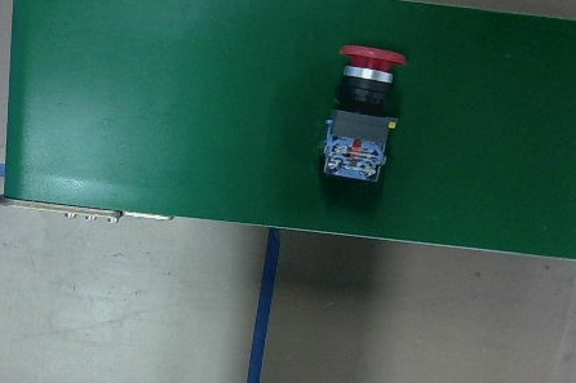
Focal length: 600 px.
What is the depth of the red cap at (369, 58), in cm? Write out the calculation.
True size: about 4.0 cm
Opposite edges: (340, 53), (404, 64)
Size in pixels = sqrt((404 - 340)^2 + (64 - 53)^2) = 65 px
Distance from the camera = focal length * true size / size in pixels = 600 * 4.0 / 65 = 36.9 cm
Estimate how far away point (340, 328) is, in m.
0.473
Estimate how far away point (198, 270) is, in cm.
46.7
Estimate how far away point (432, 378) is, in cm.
47.9
